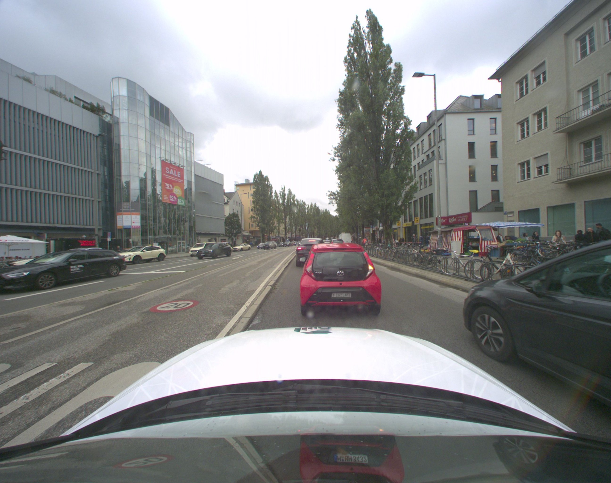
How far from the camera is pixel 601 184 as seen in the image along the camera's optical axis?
15.8 metres

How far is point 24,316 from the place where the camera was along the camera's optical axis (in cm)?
475

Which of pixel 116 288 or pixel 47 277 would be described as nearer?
pixel 116 288

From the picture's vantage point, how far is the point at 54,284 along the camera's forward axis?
8.87m

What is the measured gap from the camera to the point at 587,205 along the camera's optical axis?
55.3 ft

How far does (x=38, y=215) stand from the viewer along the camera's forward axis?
2696 centimetres

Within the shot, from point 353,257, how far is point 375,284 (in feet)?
39.6

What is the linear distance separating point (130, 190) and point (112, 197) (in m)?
5.51

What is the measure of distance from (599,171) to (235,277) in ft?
77.5

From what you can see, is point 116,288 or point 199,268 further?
point 199,268

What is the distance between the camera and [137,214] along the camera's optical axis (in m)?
33.2

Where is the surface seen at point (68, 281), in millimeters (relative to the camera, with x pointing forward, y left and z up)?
(9352, 9890, -1654)

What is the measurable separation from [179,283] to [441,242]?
1792 cm

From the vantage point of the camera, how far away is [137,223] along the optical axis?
109ft

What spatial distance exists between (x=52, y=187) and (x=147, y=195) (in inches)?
385

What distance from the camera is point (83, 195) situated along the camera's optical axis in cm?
3141

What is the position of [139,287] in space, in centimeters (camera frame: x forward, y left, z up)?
(775, 578, -157)

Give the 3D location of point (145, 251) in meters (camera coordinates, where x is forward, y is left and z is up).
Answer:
(21.51, 15.43, -1.09)

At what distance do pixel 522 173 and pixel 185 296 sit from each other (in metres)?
29.8

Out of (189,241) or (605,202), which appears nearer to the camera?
(605,202)

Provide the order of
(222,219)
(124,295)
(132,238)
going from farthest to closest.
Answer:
(222,219) → (132,238) → (124,295)

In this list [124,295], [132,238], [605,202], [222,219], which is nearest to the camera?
[124,295]

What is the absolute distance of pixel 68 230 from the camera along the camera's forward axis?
3020 centimetres
